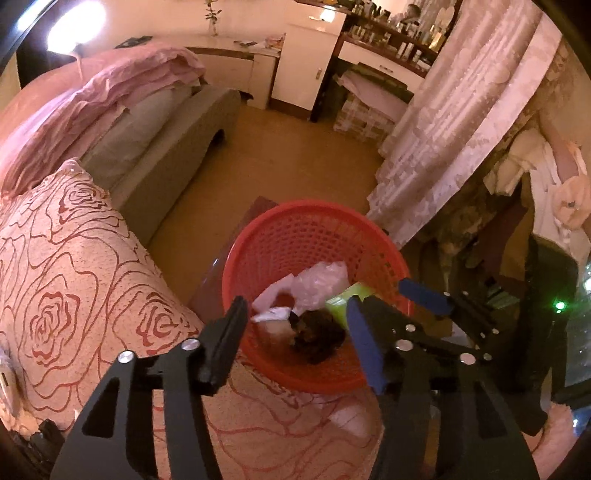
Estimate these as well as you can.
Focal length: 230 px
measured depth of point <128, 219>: 0.565 metres.
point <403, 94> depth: 1.060 metres.
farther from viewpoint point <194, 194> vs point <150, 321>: Point <194, 194>.
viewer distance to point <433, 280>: 0.935 metres.
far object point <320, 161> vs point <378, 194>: Point <320, 161>.
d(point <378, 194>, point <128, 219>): 0.935 metres.
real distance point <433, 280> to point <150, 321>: 1.113 metres.
